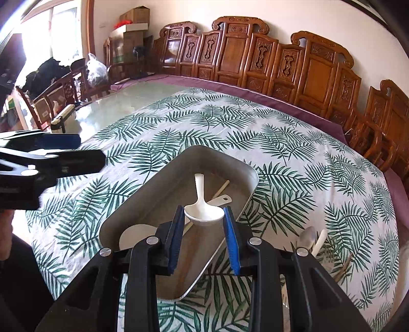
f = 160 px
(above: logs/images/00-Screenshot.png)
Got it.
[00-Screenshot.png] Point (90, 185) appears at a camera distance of 25.0 cm.
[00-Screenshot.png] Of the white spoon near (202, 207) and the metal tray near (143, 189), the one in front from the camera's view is the white spoon.
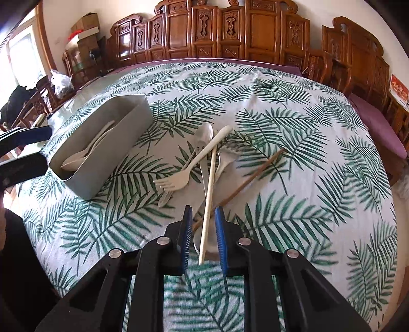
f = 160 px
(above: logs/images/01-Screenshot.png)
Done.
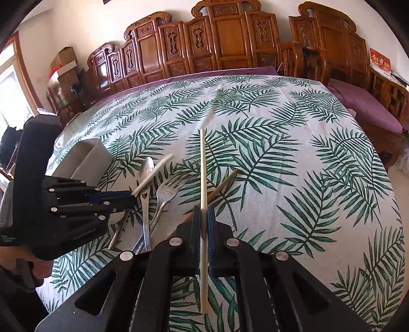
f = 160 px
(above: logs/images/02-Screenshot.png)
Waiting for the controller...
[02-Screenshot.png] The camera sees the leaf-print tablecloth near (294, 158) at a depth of 19.3 cm.
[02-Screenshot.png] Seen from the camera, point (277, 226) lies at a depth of 14.2 cm.
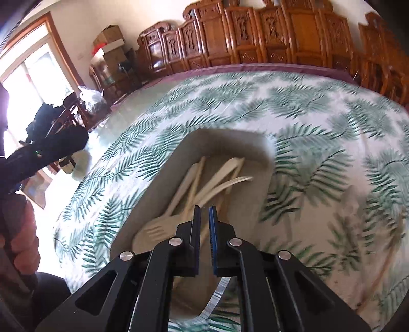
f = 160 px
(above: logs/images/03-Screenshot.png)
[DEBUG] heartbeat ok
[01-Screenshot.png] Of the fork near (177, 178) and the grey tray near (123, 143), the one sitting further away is the grey tray.
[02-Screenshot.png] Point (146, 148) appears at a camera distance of 27.5 cm.
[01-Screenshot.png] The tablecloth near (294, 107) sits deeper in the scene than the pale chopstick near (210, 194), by 11.8 cm.
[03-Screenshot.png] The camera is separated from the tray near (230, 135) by 20.1 cm.
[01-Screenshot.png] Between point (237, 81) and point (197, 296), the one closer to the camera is point (197, 296).
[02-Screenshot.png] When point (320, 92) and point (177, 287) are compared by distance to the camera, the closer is point (177, 287).
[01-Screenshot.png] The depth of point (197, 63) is 52.4 cm.
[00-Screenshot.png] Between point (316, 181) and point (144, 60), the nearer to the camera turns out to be point (316, 181).
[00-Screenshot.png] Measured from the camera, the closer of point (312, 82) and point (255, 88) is point (312, 82).
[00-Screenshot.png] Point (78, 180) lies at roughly 25.8 cm from the camera.
